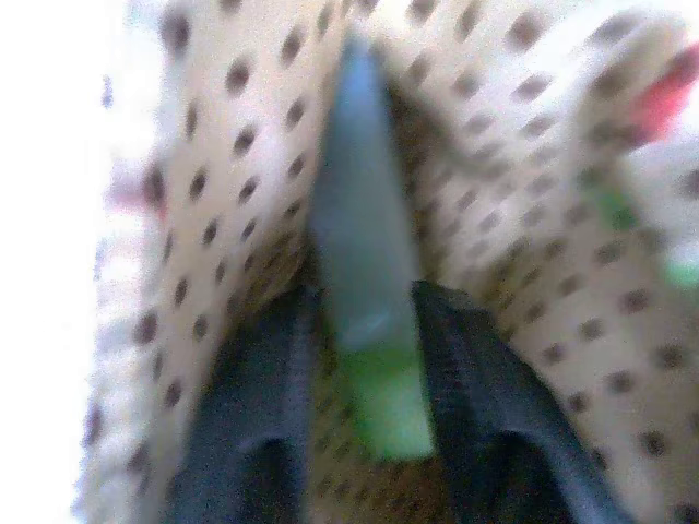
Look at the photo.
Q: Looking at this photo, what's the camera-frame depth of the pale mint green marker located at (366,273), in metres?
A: 0.100
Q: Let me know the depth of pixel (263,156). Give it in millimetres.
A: 74
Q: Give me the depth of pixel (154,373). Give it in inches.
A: 2.4
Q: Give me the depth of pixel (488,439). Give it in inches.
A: 2.4
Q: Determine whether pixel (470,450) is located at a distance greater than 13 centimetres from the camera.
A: No
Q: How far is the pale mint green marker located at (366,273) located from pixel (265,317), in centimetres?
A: 2.9
